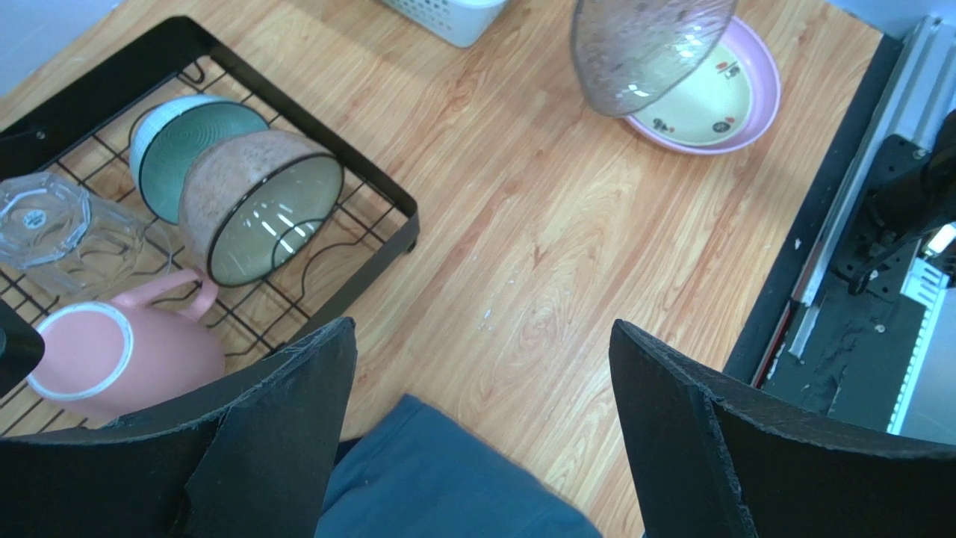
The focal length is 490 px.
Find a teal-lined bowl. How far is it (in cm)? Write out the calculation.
Location: (185, 140)
Endpoints: (140, 190), (227, 99)
Span in the image = sqrt((227 - 140)**2 + (190 - 99)**2) = 126 px
Actual span ~ 9.1 cm
Distance = focal length * actual span / span in the image = 490 * 9.1 / 126 = 35.4 cm
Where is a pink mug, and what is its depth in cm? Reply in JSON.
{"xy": [124, 354], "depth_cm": 27.9}
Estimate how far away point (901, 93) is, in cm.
56.1
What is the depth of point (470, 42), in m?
0.505
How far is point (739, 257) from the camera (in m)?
0.486
